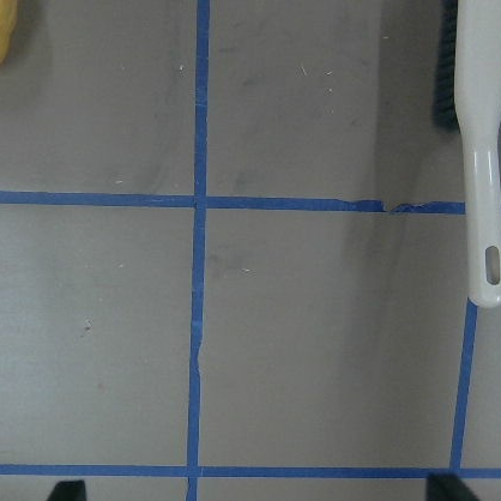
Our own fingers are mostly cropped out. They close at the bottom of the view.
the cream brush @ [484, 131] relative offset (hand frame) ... 0.18 m to the right, then 0.15 m up, then 0.26 m forward
